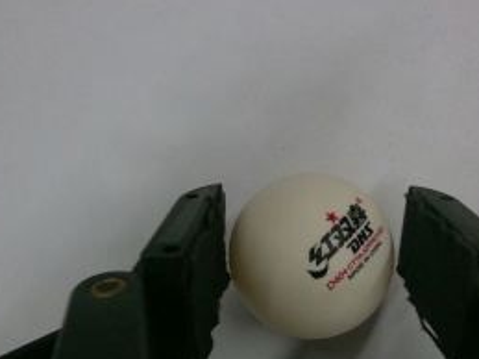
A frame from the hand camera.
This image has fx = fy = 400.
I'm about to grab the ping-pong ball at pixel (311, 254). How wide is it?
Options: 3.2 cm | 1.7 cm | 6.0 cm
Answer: 3.2 cm
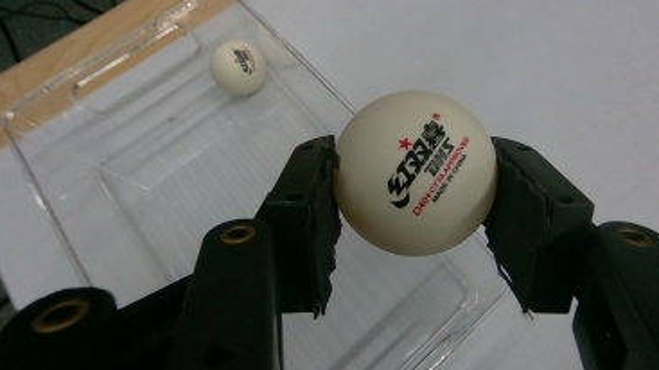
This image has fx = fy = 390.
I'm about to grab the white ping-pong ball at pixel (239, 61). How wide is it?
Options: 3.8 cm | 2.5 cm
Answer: 3.8 cm
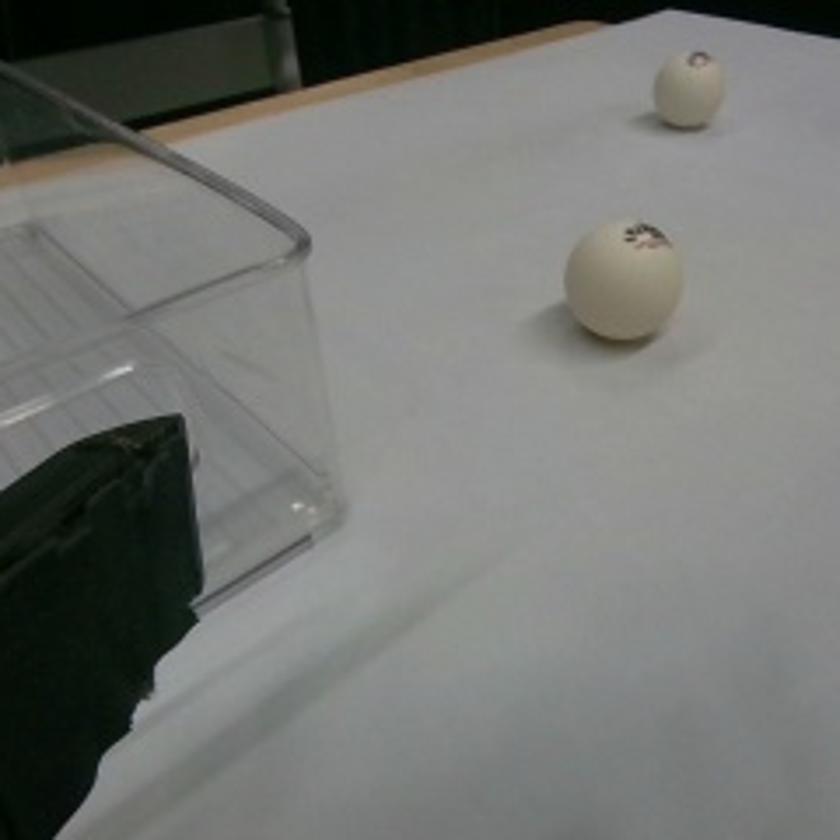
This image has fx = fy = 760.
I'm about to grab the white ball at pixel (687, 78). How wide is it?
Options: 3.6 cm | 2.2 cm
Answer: 3.6 cm
